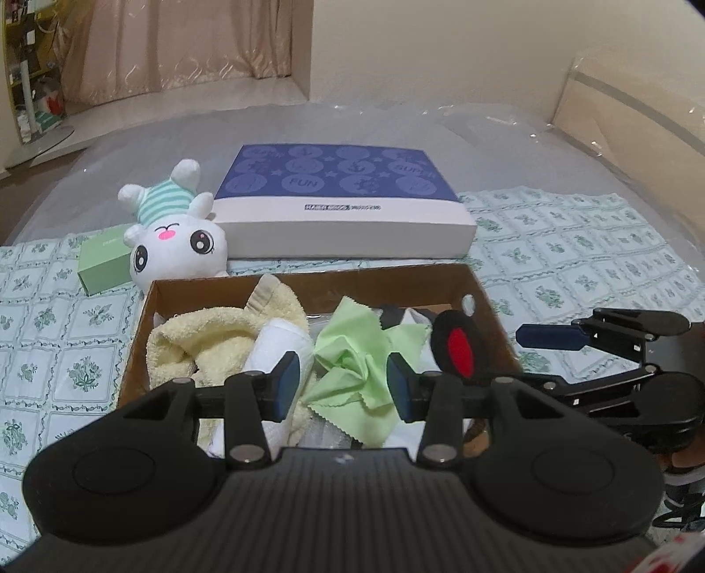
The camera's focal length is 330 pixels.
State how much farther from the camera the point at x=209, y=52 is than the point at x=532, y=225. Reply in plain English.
83.3 centimeters farther.

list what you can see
A cardboard box of cloths, an upside-down plush toy, a blue and white box, a small green box, a patterned bed cover and black gripper parts.

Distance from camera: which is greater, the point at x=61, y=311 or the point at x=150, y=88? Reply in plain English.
The point at x=150, y=88 is farther.

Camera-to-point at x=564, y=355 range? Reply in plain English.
Depth: 32.9 centimeters.

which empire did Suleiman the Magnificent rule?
The Ottoman Empire

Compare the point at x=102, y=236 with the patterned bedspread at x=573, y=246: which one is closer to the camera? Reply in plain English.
Going with the point at x=102, y=236.

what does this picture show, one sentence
A black gripper is in front of an open cardboard box full of cloths on a patterned bed cover, with a plush toy and other boxes behind it.

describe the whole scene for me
An open cardboard box holding yellow, white and light green cloths sits on a bed with a patterned cover. Behind it are a plush toy lying upside down, a small green box and a larger blue and white box. Black gripper fingers are in the foreground, with another black gripper on the right, and clear plastic sheeting covers the far part of the bed.

